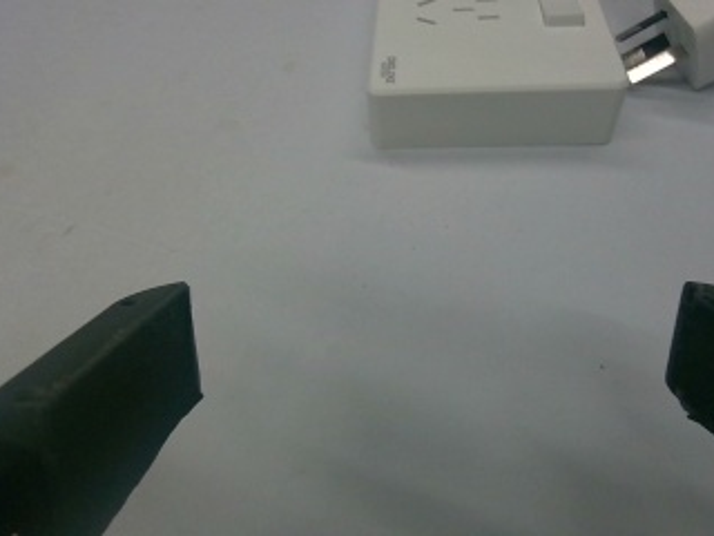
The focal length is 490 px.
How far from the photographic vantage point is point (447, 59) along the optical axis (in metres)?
0.17

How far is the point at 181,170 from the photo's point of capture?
187 mm

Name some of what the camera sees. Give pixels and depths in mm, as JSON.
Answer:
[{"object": "plug", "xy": [683, 34], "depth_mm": 164}]

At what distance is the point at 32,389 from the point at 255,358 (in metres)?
0.08

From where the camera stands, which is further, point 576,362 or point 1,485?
point 576,362

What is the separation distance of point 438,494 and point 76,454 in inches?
3.15

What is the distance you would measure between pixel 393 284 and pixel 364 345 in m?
0.02

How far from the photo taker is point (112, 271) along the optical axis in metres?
0.16

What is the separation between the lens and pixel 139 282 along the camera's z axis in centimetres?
16.0

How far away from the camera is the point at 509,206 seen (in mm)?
159

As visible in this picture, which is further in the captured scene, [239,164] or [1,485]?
[239,164]

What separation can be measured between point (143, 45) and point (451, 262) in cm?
19.5

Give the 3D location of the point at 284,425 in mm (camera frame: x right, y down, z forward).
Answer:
(-19, 41, 128)

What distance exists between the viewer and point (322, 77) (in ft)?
0.69

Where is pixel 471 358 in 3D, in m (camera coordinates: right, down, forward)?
(0.032, 0.025, 0.131)

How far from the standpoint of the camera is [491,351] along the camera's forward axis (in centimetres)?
13.2

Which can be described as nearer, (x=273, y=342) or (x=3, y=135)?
(x=273, y=342)

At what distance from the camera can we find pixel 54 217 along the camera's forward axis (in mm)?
181
